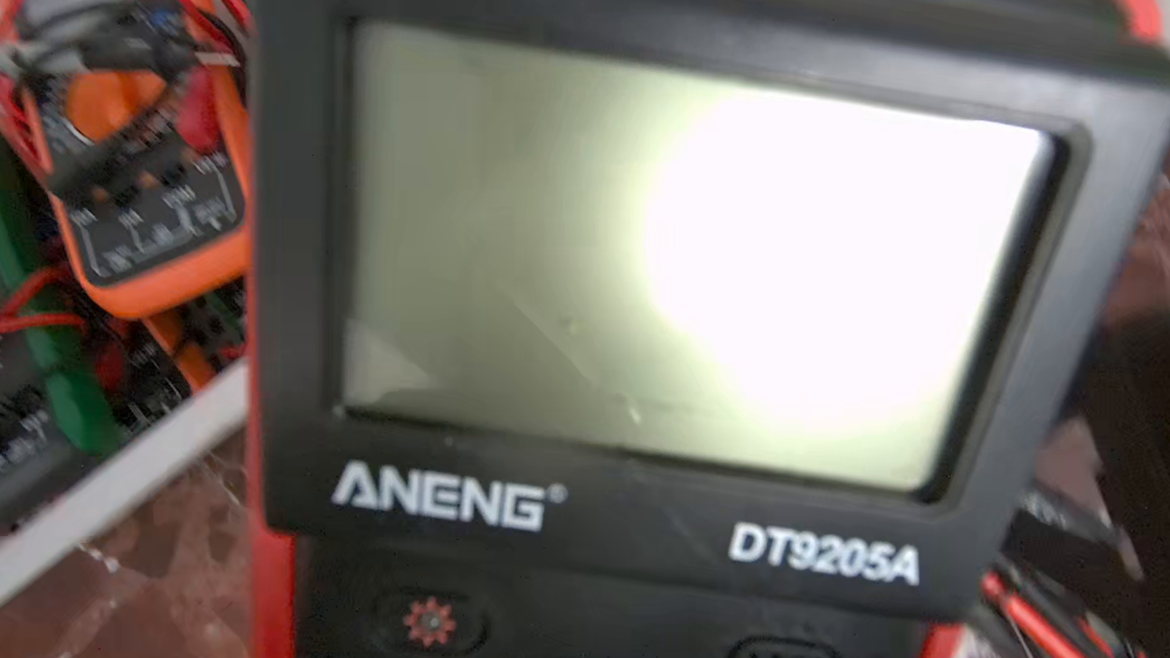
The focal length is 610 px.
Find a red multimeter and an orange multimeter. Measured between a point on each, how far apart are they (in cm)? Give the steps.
Red multimeter: at (713, 119), depth ≈ 5.5 cm
Orange multimeter: at (135, 135), depth ≈ 23.7 cm
Gap in the image plane ≈ 19.1 cm
Depth gap = 23.7 − 5.5 = 18.2 cm
Distance = √(gap in the image plane² + depth gap²) = √(19.1² + 18.2²) = 26.4 cm
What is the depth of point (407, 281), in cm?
5.8
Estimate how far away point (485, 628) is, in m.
0.069
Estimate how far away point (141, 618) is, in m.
0.286
